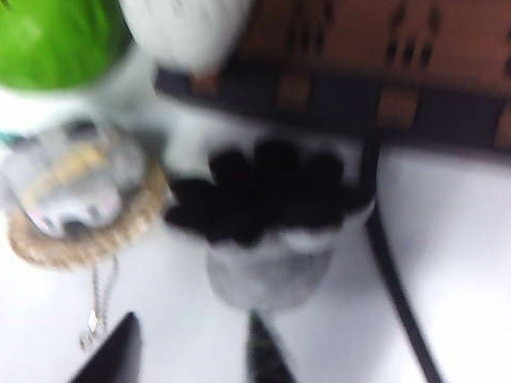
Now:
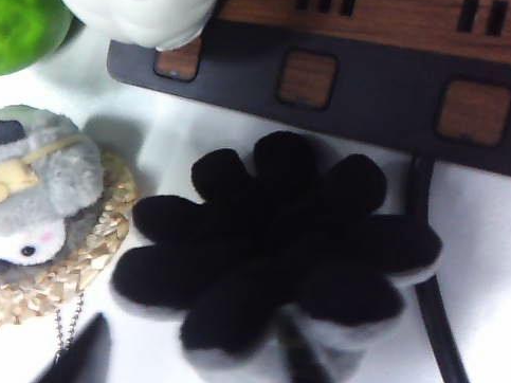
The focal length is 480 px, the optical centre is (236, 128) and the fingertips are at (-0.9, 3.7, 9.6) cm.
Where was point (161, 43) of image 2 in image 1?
[200, 67]
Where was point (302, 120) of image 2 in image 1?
[289, 118]
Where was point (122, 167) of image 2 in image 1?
[154, 163]
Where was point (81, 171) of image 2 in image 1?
[135, 156]
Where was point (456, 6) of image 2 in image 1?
[384, 48]
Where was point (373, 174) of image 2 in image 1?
[335, 165]
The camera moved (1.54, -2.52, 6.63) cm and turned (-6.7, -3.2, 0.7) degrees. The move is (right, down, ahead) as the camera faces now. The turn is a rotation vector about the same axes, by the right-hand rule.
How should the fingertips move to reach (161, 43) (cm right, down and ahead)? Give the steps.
Same point in image 1: (200, 67)
Lens distortion: small
Without the rotation = (200, 67) rotated by (6.7, 3.2, -0.7) degrees = (225, 9)
Shift in x = 225 - 161 = 64 px
Pixels from centre = 225 - 236 = -11 px
Depth = (focal length * move right - pixels from centre * move ahead) / shift = (480 * 1.54 - (-11) * 6.63) / 64 = (739.2 - (-72.93)) / 64 = 812.13 / 64 = 12.7 cm
Right of the camera = (x - centre x) * depth / focal length = (161 - 236) * 12.7 / 480 = -2.0 cm
Down from the camera = (y - centre y) * depth / focal length = (43 - 128) * 12.7 / 480 = -2.2 cm
From the fingertips = (right, down, depth) - fingertips = (-2.0, -2.2, 12.7) - (-0.9, 3.7, 9.6) = (-1.1, -5.9, 3.1) cm
Between the fingers? no
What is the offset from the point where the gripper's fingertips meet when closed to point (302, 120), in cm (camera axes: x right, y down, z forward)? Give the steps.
Same point in image 1: (289, 118)
Lens distortion: small
Without the rotation = (289, 118) rotated by (6.7, 3.2, -0.7) degrees = (317, 60)
Shift in y = 60 - 120 = -60 px
Pixels from centre = 60 - 128 = -68 px
Depth = (focal length * move down - pixels from centre * move ahead) / shift = (480 * (-2.52) - (-68) * 6.63) / (-60) = (-1209.6 - (-450.84)) / (-60) = -758.76 / (-60) = 12.6 cm
Right of the camera = (x - centre x) * depth / focal length = (302 - 236) * 12.6 / 480 = 1.7 cm
Down from the camera = (y - centre y) * depth / focal length = (120 - 128) * 12.6 / 480 = -0.2 cm
From the fingertips = (right, down, depth) - fingertips = (1.7, -0.2, 12.6) - (-0.9, 3.7, 9.6) = (2.6, -3.9, 3.0) cm
Between the fingers? no
